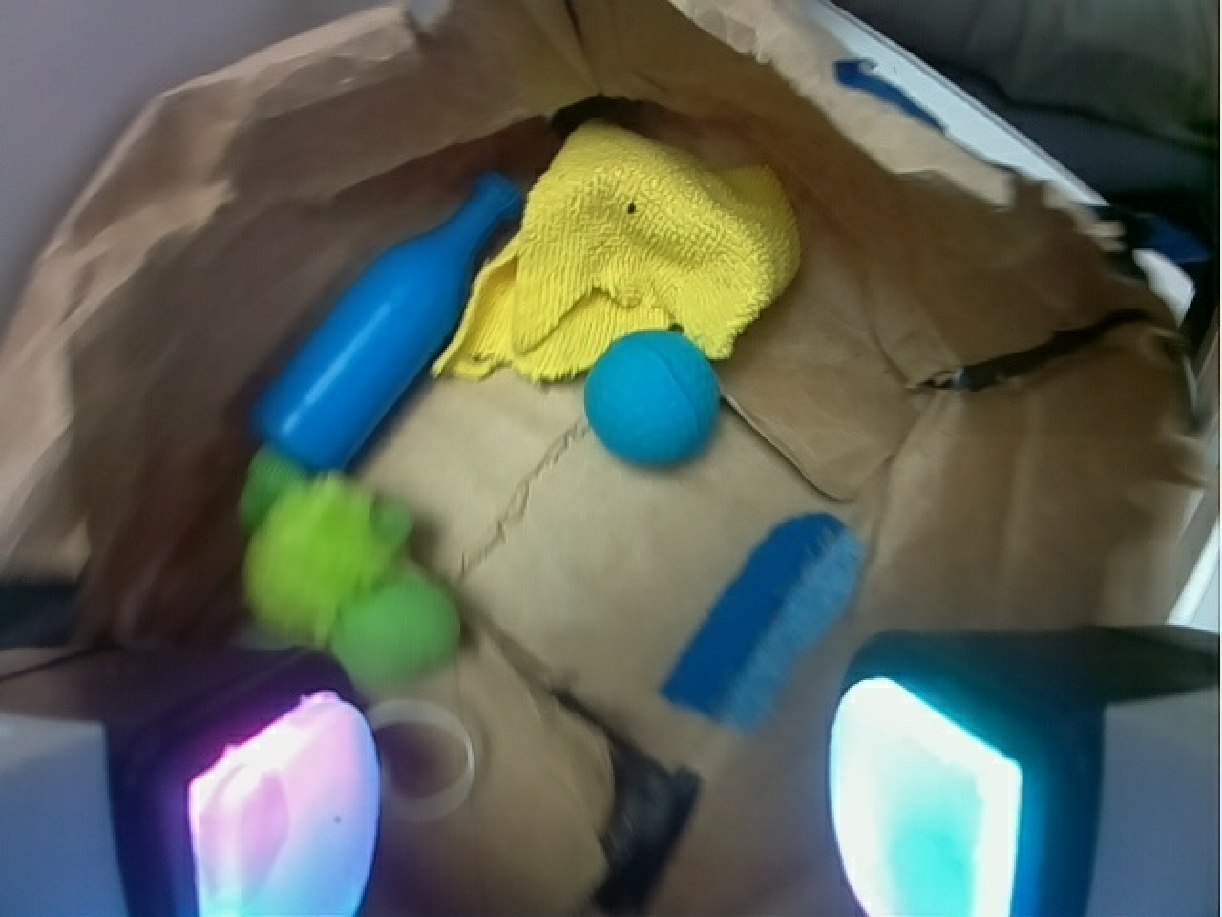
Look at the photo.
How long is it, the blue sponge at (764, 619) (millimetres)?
70 millimetres, roughly.
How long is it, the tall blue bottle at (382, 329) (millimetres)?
112 millimetres, roughly.
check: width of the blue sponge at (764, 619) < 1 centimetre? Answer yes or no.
no
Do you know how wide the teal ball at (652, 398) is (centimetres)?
I'd say 3.8 centimetres.
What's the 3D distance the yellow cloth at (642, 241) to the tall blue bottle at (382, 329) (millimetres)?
roughly 84 millimetres
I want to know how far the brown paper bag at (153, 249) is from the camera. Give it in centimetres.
I'd say 13.4 centimetres.
